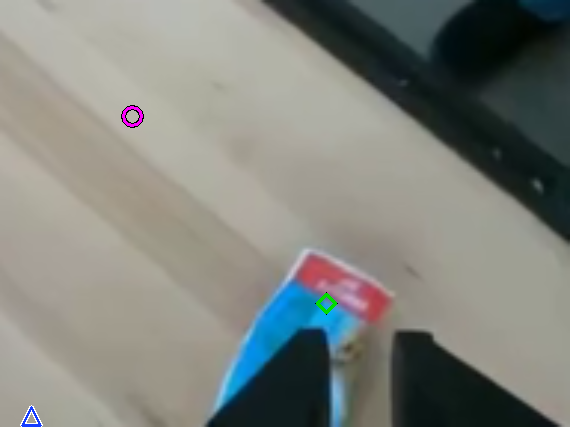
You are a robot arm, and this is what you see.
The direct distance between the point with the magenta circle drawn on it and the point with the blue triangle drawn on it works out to 10.4 cm.
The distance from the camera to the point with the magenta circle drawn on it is 26.4 cm.
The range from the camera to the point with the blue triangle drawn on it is 23.7 cm.
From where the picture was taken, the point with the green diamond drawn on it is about 23.1 cm away.
